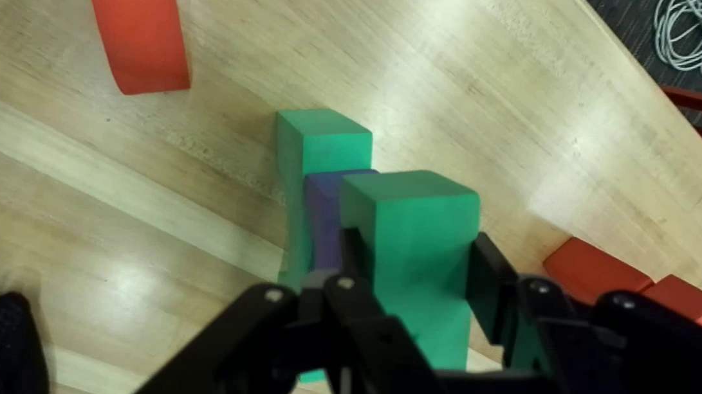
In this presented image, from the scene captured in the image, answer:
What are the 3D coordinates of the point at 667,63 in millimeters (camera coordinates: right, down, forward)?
(1024, -433, 1589)

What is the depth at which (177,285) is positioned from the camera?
1.042 ft

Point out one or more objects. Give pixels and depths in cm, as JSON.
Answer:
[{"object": "green block", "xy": [424, 281], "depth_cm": 15.6}, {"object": "purple block", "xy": [324, 226], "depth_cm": 20.4}, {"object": "green arch", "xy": [337, 152], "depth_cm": 23.8}]

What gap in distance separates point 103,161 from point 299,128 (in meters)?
0.126

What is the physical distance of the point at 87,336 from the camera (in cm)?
31.1

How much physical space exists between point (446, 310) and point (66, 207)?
23.9 centimetres

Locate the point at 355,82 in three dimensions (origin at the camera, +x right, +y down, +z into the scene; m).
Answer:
(0.003, -0.074, 0.308)

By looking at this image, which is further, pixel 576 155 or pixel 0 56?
pixel 576 155

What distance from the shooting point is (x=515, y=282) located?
0.133 metres

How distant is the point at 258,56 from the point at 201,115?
0.163 ft

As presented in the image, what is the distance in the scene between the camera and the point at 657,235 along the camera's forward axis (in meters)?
0.440

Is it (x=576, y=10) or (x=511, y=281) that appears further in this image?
(x=576, y=10)

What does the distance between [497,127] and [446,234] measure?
8.69 inches

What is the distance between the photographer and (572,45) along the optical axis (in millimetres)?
347

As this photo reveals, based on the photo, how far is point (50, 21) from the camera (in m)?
0.247

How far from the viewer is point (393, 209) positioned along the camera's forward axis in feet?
0.482

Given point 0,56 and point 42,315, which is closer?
point 0,56

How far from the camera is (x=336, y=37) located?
0.295m
